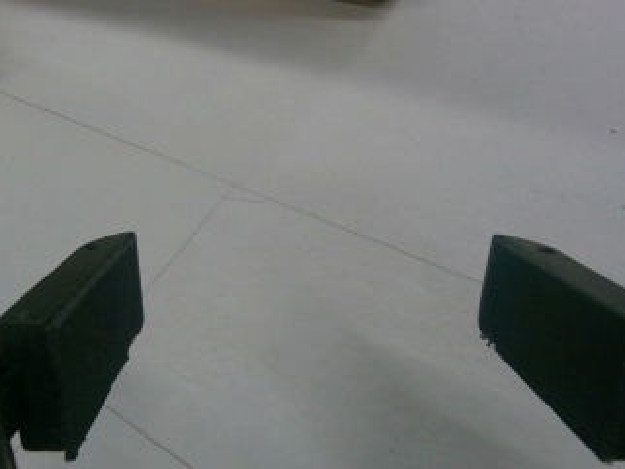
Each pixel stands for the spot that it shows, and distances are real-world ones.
The spot at <561, 200> and the spot at <266, 298> sit about 11.6 cm from each other.
The spot at <215, 253> and the spot at <116, 274> sit about 7.3 cm from each other.
The spot at <536, 391> and the spot at <155, 239> sit about 12.8 cm from each other.
Of the spot at <116, 274> and the spot at <155, 239>, the one farther from the camera is the spot at <155, 239>.
From the look of it, the spot at <215, 253> is 15.3 cm from the camera.
The distance between the lens and the spot at <536, 391> is 8.5 cm.
